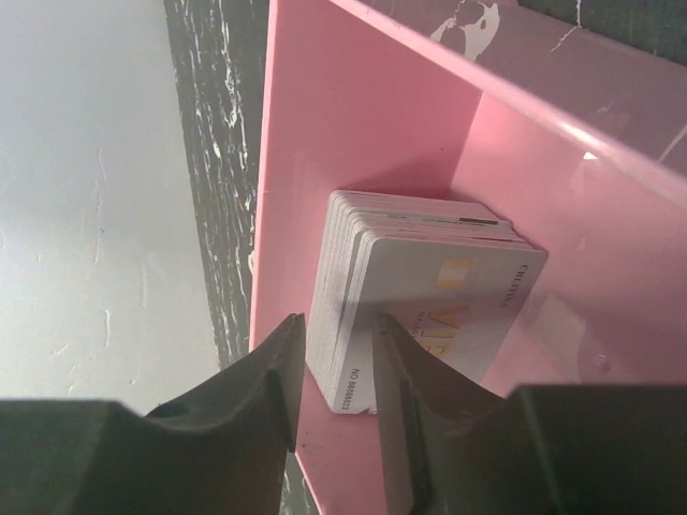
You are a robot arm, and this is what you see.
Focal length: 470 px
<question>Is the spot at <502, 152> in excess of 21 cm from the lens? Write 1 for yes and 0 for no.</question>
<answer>0</answer>
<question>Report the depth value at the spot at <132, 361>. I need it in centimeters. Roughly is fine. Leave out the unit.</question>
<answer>69</answer>
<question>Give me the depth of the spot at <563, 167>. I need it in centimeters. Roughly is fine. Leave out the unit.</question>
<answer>13</answer>
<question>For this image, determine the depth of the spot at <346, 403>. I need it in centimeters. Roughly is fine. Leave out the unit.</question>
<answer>17</answer>
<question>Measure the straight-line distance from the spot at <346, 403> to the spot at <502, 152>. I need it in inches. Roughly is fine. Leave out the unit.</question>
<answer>4</answer>
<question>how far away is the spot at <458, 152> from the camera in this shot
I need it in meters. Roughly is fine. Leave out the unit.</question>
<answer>0.16</answer>
